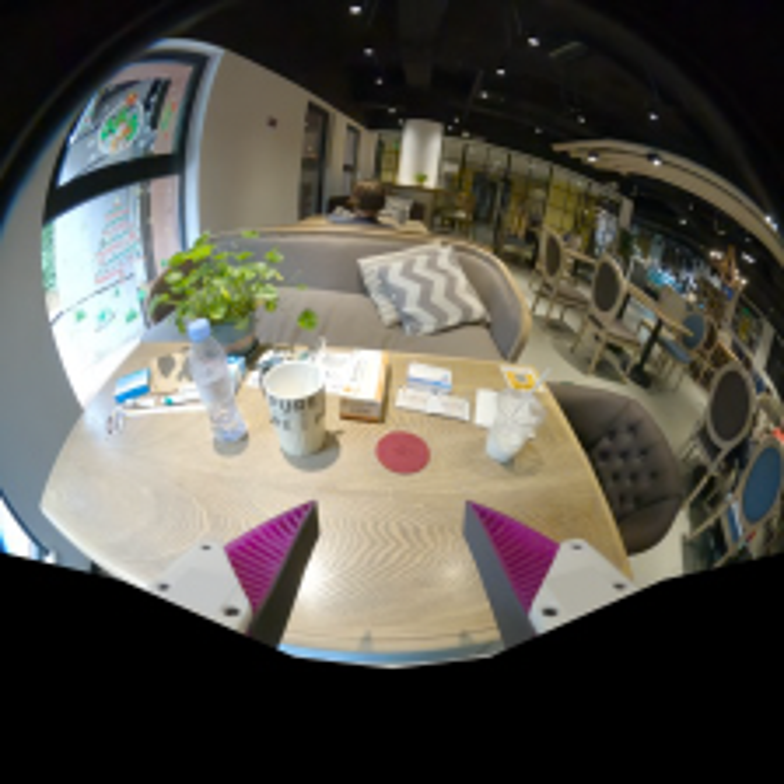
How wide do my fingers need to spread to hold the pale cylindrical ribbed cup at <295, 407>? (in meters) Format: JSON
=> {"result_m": 0.076}
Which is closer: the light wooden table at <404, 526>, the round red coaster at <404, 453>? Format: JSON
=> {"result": "light wooden table"}
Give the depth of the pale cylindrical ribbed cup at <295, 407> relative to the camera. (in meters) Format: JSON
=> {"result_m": 0.402}
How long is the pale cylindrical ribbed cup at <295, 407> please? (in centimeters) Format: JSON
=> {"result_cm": 14.9}
